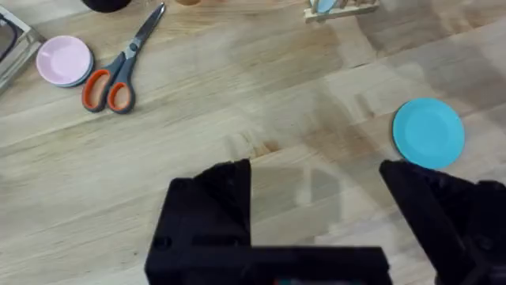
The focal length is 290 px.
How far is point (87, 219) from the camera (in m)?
0.420
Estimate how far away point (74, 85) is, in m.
0.443
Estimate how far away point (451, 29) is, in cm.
49.5
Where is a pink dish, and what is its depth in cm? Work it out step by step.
Position in the image: (62, 61)
Endpoints: (42, 45), (88, 76)
Size in the image = √((88 - 42)² + (76 - 45)²) = 55 px
True size ≈ 8.6 cm
Depth = focal length · true size / size in the image = 290 · 8.6 / 55 = 45.3 cm
